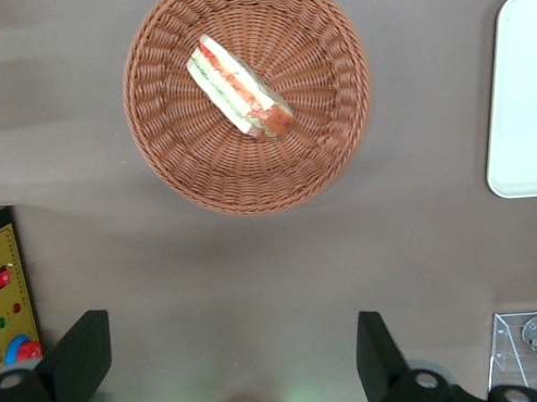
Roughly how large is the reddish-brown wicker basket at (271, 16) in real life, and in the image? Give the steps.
True size: about 28.9 cm
Opposite edges: (159, 1), (335, 177)
Size in the image = sqrt((335 - 159)^2 + (177 - 1)^2) = 249 px
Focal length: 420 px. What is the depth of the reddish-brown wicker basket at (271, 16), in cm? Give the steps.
Distance from the camera = focal length * true size / size in the image = 420 * 28.9 / 249 = 48.7 cm
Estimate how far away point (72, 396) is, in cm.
12.0
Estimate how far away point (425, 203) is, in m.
0.590
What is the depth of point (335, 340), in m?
0.649
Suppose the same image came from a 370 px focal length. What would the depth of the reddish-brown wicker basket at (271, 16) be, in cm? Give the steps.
Distance from the camera = focal length * true size / size in the image = 370 * 28.9 / 249 = 42.9 cm
